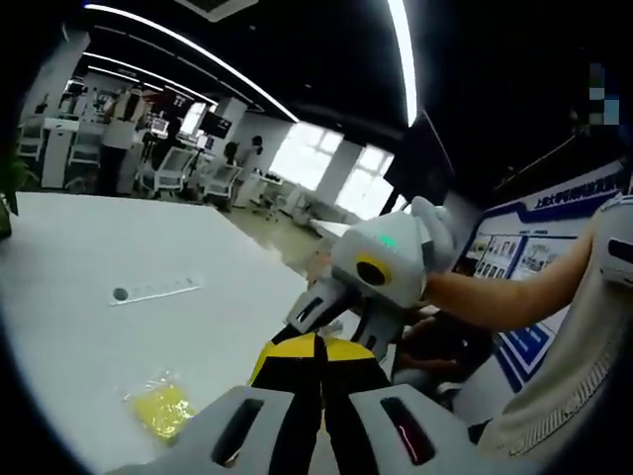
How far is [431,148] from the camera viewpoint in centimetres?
79.4

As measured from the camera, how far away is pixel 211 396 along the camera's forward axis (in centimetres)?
24.7

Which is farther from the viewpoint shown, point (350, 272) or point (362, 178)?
point (362, 178)

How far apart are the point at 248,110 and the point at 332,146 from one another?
337.7 centimetres

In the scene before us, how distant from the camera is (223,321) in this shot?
0.438 m

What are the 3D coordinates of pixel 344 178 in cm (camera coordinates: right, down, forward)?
(58.8, -144.0, 498.5)

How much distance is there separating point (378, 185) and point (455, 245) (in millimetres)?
4933

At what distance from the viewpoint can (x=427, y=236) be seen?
5.04 inches

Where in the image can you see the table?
[109,228]

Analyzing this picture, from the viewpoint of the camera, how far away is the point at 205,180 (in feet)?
8.515

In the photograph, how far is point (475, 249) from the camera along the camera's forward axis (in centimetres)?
311.2

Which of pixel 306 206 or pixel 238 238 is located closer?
pixel 238 238

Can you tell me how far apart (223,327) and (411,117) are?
2892 millimetres

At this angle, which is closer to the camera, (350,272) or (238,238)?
(350,272)

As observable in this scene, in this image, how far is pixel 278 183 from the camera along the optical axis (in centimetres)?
477.3

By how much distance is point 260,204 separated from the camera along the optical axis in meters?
4.762

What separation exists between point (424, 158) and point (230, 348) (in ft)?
3.197

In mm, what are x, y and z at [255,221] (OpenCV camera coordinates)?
(-1274, -319, 3975)
